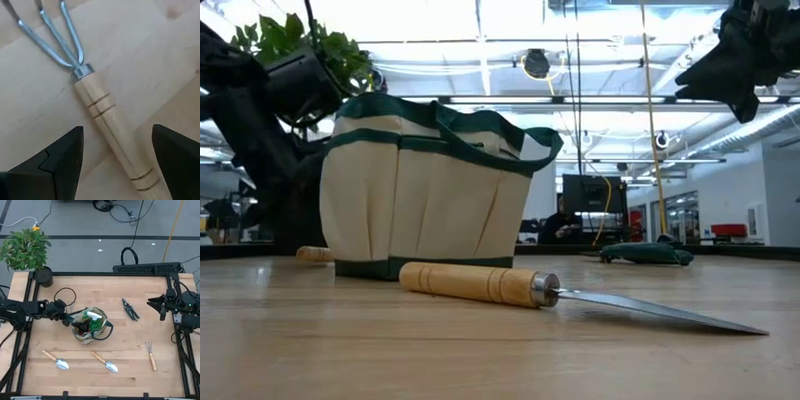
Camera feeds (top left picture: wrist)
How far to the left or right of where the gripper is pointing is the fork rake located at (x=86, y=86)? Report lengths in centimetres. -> left 1.8 centimetres
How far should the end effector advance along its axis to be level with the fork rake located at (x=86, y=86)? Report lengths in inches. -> 0.3 inches
